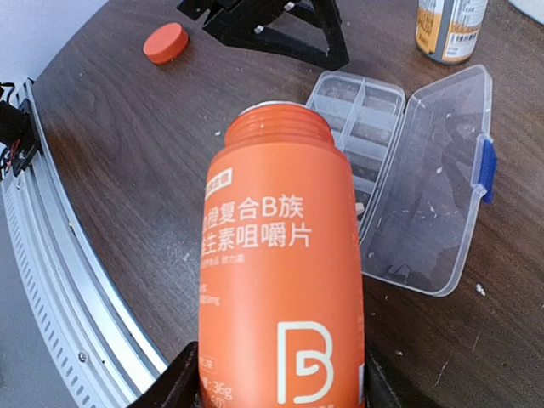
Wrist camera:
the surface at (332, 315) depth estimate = 68 mm
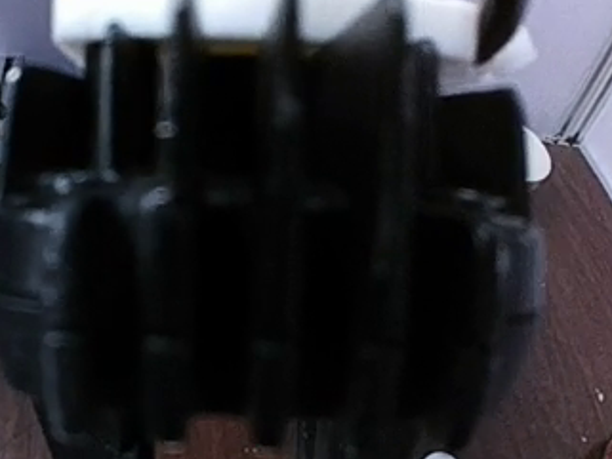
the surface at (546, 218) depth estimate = 695 mm
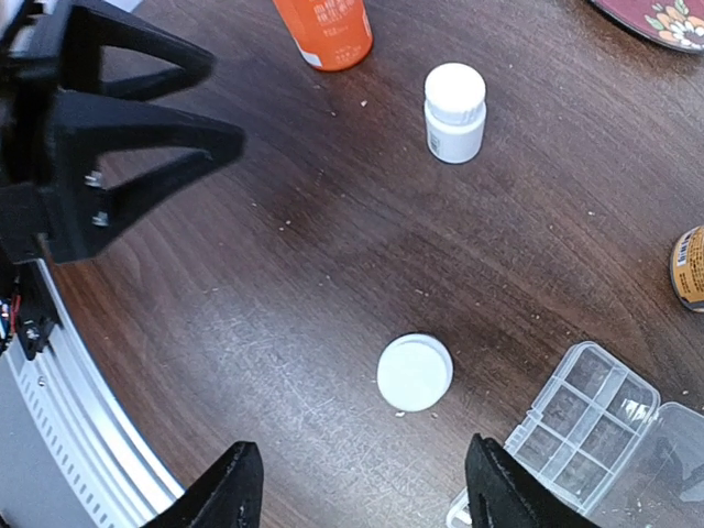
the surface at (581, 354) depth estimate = 178 mm
